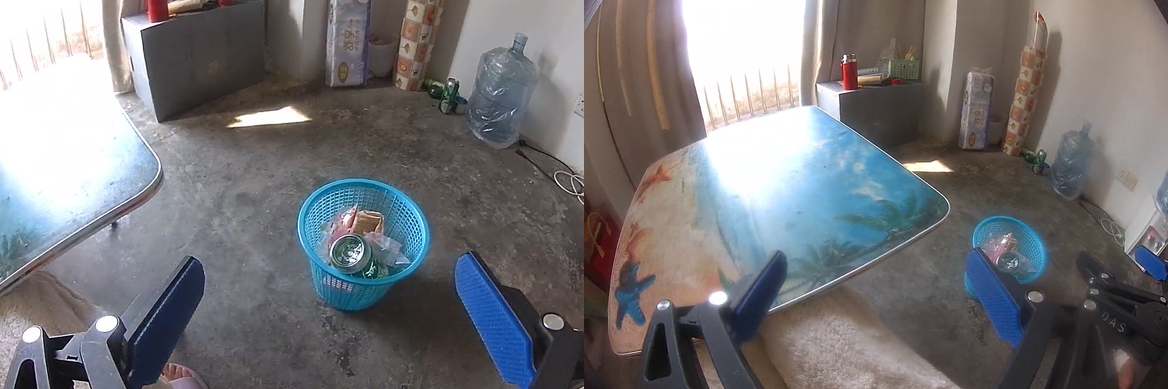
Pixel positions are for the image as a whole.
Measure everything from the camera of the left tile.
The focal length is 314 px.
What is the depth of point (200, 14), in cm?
99.2
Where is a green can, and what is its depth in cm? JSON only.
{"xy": [350, 253], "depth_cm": 49.2}
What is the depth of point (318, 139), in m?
1.116
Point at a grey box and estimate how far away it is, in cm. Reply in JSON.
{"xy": [199, 60], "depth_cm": 111.0}
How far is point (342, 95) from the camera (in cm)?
138.2
